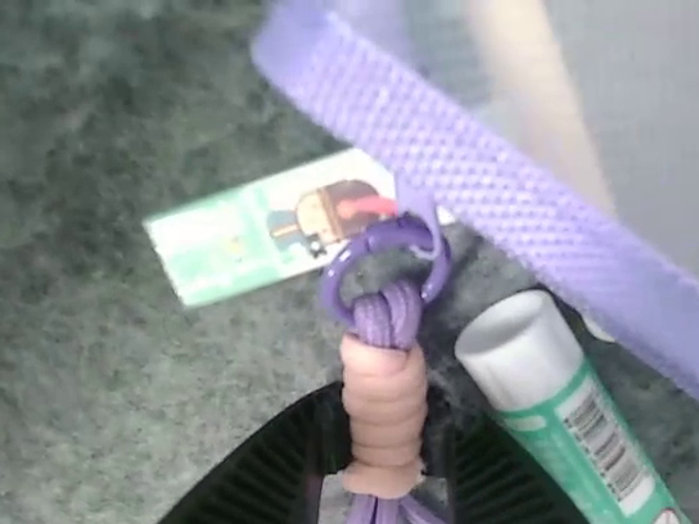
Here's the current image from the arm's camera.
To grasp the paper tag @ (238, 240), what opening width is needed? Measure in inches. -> 0.6 inches
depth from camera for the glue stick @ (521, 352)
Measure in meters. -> 0.097 meters
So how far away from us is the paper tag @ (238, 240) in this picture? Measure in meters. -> 0.093 meters
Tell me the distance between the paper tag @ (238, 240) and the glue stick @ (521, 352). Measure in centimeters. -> 5.0 centimeters
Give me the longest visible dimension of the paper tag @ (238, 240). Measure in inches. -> 1.6 inches
